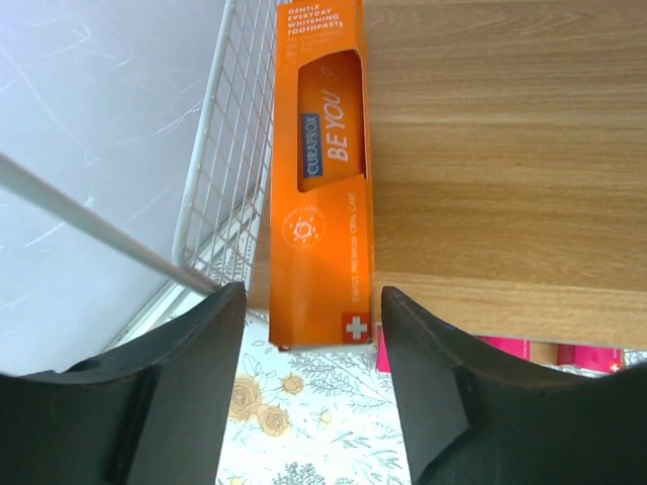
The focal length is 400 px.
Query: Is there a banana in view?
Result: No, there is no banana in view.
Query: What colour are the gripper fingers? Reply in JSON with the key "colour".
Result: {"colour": "black"}
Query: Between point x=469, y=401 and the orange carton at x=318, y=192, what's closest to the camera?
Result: point x=469, y=401
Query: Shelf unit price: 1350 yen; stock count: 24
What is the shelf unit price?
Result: The shelf unit price is 1350 yen.
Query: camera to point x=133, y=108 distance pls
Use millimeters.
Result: approx. 296mm
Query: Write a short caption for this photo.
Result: A robot gripper reaches towards a Curaprox Be You toothpaste box on a wooden shelf.
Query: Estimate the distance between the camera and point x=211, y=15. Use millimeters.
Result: approx. 295mm
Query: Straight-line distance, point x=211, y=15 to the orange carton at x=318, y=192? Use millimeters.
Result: approx. 227mm
